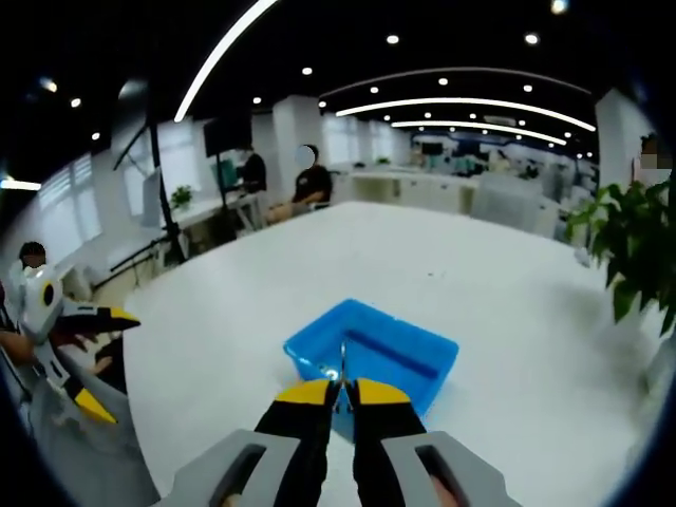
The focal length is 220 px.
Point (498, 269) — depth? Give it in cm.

Around 45.3 centimeters.

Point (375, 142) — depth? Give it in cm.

Around 483.0 centimeters.

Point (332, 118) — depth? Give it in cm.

Around 401.1 centimeters.

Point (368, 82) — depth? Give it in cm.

Around 263.3 centimeters.

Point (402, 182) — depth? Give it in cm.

Around 240.0 centimeters.

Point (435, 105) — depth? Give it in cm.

Around 352.6 centimeters.

